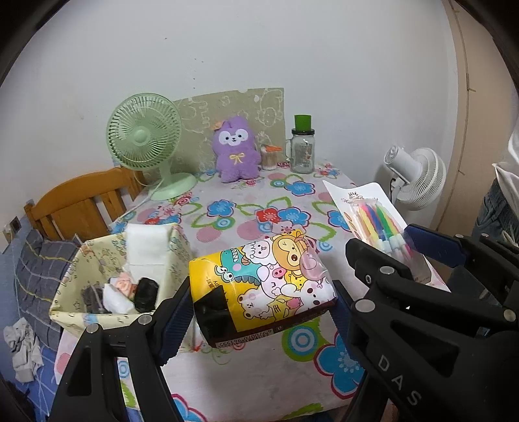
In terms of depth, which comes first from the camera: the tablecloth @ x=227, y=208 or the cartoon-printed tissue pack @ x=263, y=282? Should be the cartoon-printed tissue pack.
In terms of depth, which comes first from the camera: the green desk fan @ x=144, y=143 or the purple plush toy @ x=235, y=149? Should be the green desk fan.
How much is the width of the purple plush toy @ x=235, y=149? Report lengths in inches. That'd be about 5.1 inches.
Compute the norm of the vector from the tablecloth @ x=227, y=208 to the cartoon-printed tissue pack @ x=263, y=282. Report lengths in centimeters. Roughly 39.0 centimeters.
